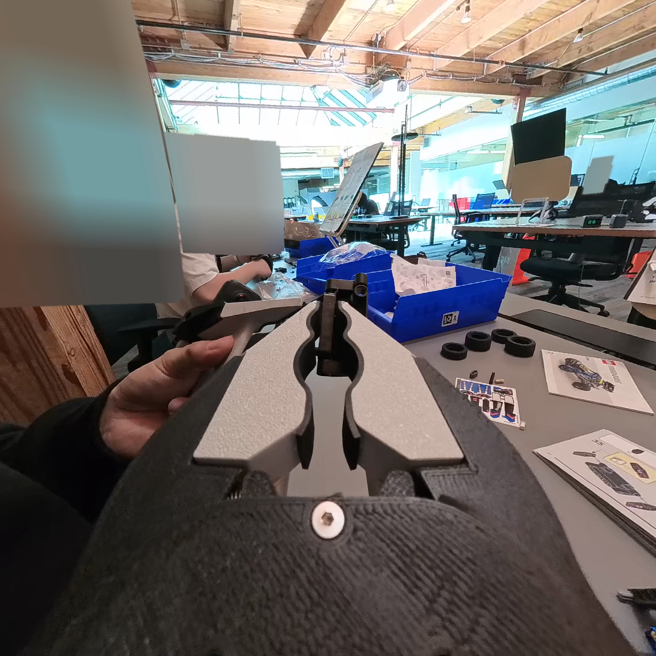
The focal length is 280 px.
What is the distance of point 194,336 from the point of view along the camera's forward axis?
21.2cm

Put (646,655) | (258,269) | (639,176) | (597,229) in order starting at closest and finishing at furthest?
(646,655) < (258,269) < (597,229) < (639,176)

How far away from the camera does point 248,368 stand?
0.09 meters

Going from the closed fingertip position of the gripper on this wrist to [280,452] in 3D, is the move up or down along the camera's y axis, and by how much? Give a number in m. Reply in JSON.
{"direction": "down", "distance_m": 0.045}

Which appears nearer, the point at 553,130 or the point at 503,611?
the point at 503,611

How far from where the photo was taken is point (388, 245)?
3.88m

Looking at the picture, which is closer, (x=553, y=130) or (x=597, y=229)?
(x=597, y=229)

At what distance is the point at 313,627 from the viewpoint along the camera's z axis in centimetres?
3.8

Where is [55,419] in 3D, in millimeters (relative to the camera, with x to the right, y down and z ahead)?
(-220, 74, 222)

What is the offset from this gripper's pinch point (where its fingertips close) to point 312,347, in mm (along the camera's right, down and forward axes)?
(-6, 22, -47)

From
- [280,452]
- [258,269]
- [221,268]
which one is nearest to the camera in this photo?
[280,452]

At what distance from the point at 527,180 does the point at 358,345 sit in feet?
7.37

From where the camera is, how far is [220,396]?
0.08m

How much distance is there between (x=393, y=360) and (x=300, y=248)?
1603 millimetres

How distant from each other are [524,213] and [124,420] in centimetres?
462.0

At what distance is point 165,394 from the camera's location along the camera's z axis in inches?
8.03

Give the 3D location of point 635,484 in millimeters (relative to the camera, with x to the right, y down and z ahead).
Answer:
(281, 143, 252)

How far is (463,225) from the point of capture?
2.17m

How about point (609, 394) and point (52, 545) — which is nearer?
point (52, 545)

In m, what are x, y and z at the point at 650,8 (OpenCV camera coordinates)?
(4.818, -4.767, 4.109)

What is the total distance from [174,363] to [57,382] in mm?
562

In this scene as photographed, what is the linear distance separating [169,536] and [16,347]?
2.336 feet

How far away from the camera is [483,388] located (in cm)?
41.0

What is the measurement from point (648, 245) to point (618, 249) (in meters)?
1.38

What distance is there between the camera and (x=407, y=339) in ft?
1.84

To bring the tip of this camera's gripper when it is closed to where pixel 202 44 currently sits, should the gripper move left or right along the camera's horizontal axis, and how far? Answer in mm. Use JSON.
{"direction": "left", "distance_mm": 1790}

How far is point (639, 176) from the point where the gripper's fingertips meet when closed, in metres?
7.32
